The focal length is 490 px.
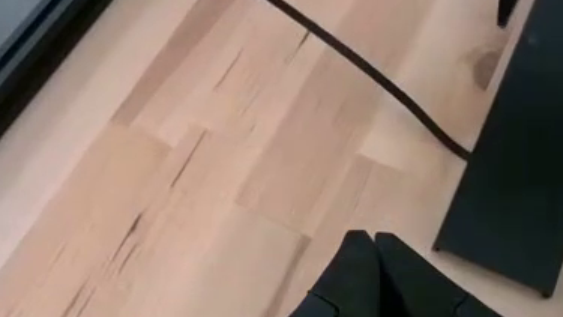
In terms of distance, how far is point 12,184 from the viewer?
268 millimetres

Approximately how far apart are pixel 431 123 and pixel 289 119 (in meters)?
0.071

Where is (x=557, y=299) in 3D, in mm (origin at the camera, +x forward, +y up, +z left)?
(185, -58, -113)

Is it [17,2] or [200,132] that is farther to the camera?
[17,2]

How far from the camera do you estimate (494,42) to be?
0.245 metres

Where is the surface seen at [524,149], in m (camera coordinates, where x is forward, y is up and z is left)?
(0.215, 0.004, -0.113)

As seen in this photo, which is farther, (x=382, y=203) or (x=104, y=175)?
(x=104, y=175)

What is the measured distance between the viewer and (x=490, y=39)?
0.807ft

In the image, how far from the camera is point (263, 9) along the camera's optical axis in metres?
0.286

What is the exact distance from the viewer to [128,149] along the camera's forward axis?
26.2 centimetres

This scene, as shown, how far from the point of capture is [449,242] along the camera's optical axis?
0.204 metres

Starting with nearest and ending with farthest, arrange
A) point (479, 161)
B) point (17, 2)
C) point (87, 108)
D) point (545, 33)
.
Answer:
point (479, 161) < point (545, 33) < point (87, 108) < point (17, 2)

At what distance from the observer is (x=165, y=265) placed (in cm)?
22.9

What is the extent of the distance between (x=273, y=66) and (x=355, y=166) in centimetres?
7.5

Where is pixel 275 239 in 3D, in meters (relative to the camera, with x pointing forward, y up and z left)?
(0.223, -0.037, 0.002)

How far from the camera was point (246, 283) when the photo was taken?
0.217 meters

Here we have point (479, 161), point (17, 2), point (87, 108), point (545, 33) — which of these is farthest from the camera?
point (17, 2)

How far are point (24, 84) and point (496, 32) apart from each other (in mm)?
259

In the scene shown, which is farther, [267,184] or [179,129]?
[179,129]

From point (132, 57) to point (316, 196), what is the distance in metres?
0.140

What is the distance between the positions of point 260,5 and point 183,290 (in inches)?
6.51

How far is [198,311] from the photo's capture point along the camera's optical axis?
216 mm

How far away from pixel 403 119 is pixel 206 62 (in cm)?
11.4
